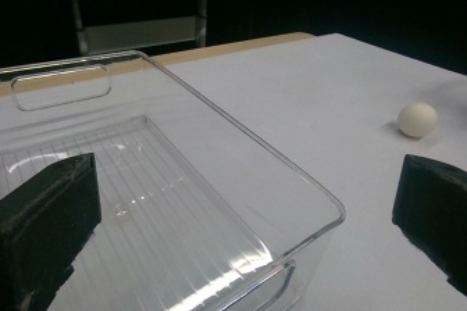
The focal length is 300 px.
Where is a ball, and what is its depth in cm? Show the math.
Location: (417, 120)
Endpoints: (404, 133), (431, 106)
Apparent span = √((431 - 404)² + (133 - 106)²) = 38 px
Physical span ≈ 4.3 cm
Distance = focal length × physical span / apparent span = 300 × 4.3 / 38 = 33.9 cm
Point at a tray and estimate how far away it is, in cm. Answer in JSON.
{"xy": [259, 158], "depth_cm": 20.3}
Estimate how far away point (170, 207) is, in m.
0.250
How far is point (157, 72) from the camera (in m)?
0.291
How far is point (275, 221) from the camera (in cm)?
20.9
